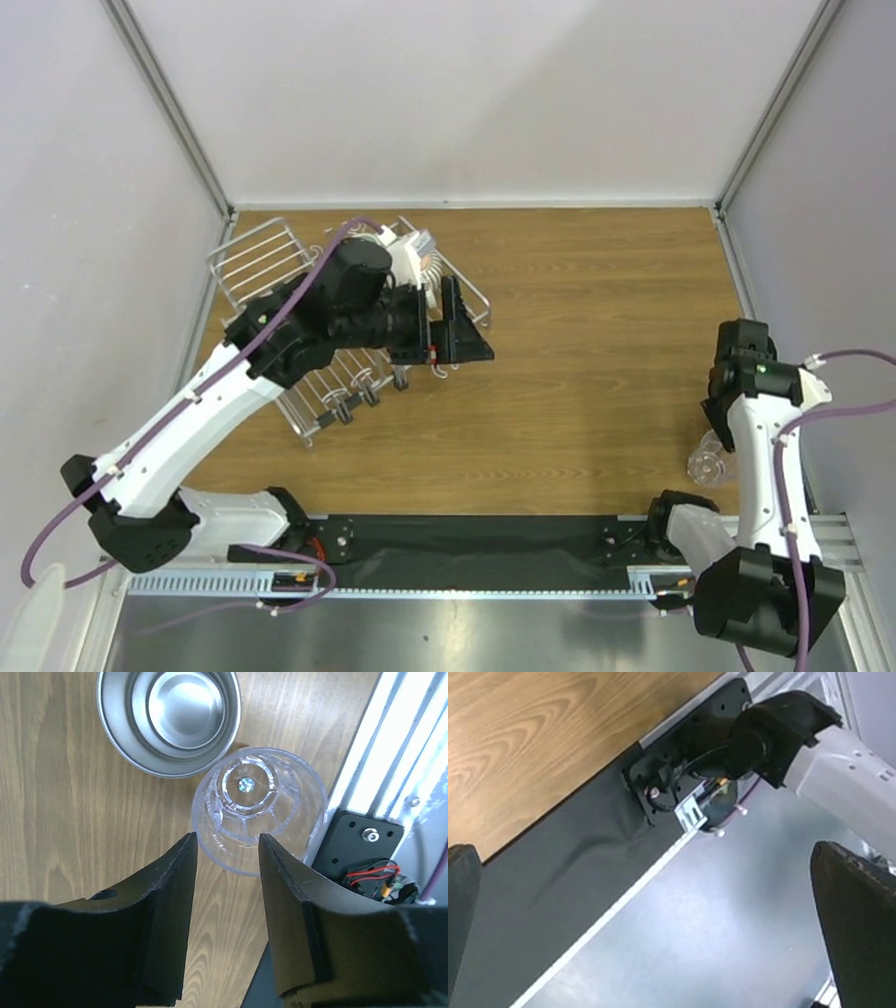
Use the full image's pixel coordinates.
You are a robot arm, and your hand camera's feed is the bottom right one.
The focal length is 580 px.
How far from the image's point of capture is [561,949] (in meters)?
0.541

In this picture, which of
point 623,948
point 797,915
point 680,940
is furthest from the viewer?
point 797,915

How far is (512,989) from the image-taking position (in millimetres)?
510

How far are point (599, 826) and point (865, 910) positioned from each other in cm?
44.8

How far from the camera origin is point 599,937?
0.572 meters

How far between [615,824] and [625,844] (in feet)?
0.081

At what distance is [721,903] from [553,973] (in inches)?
9.36

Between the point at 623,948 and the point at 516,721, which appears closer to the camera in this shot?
the point at 516,721

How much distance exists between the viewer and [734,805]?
0.680 metres

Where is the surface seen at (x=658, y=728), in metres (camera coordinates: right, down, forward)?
(-0.014, -0.115, 0.590)

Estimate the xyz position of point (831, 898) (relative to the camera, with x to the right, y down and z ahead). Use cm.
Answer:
(3.7, 1.3, 13.6)

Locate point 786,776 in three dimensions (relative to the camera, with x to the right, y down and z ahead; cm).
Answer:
(10.1, -5.7, 51.6)

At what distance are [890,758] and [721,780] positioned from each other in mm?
350

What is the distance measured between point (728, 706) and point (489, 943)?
0.353 meters

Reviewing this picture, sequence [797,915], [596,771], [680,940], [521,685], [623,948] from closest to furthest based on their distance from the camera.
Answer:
[521,685], [596,771], [623,948], [680,940], [797,915]

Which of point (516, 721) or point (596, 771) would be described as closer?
point (516, 721)

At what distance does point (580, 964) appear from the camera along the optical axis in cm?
56.0

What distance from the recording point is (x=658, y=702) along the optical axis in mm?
585

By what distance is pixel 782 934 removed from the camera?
0.804 m

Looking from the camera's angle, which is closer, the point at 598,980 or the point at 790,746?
the point at 790,746

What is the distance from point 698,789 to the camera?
63.7cm

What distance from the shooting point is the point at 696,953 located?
0.681 meters

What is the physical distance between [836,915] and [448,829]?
0.381 metres
